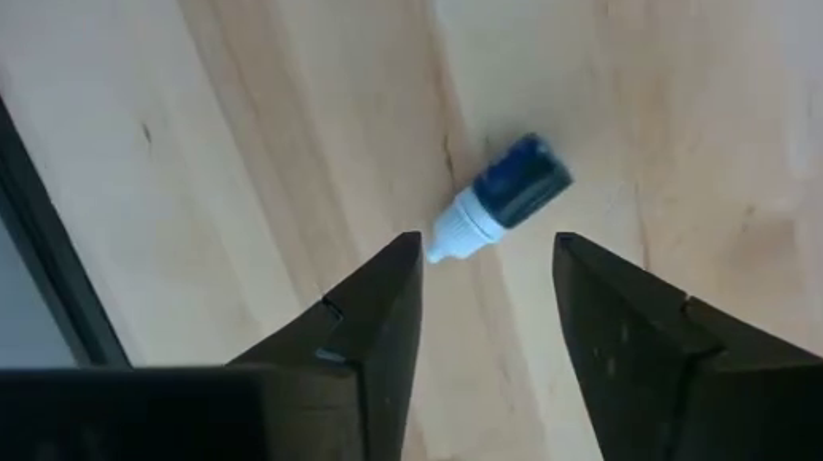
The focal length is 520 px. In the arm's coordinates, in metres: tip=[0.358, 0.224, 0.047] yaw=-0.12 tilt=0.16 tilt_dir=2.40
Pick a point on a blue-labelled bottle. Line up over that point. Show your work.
Blue-labelled bottle: pixel (524, 180)
Spot straight below the gripper: (505, 201)
Offset right in the picture ≈ 0.004 m
Offset up in the picture ≈ 0.006 m
Picture right, in the arm's axes = (cos(yaw), sin(yaw)) = (cos(-0.12), sin(-0.12)) = (0.993, -0.120)
Picture up, in the arm's axes = (-sin(yaw), cos(yaw)) = (0.120, 0.993)
Move = offset right × picture right + offset up × picture up = 0.004 × (0.993, -0.120) + 0.006 × (0.120, 0.993) = (0.005, 0.005) m
Goal = tip + move = (0.358, 0.224) + (0.005, 0.005) = (0.363, 0.229) m
Distance to move = √(0.005² + 0.005²) = 0.007 m
Already lined up (within 0.02 m)? 0.007 < 0.02, so yes
